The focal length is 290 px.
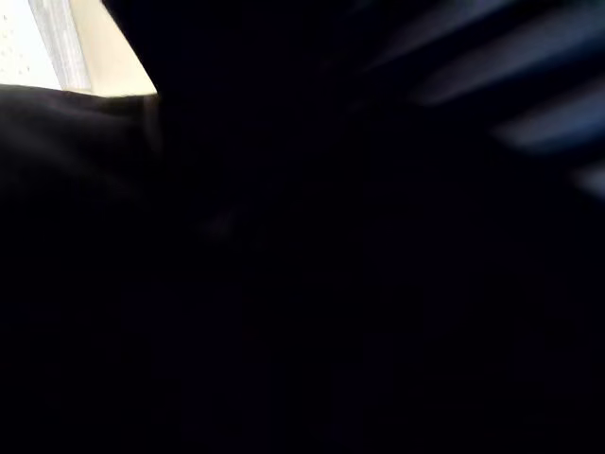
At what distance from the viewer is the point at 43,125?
0.090 meters

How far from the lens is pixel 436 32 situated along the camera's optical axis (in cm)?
6.1

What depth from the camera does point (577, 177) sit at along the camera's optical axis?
0.174 ft

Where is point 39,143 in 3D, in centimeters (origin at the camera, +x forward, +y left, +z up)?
(8.6, 8.1, 2.8)

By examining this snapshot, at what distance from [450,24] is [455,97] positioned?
0.051 feet

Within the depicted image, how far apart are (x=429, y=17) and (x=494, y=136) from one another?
2.9cm

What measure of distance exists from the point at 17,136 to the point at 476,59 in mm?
127

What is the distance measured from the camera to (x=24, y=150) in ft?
0.275

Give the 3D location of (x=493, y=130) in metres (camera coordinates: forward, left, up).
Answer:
(0.057, -0.036, 0.021)

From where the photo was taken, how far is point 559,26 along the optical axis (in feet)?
0.168

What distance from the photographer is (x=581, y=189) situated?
53mm

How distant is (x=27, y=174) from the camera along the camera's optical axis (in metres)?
0.079

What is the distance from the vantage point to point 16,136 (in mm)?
86

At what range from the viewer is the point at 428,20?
6.0 centimetres

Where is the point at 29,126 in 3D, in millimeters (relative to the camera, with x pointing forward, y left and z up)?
(89, 88, 35)
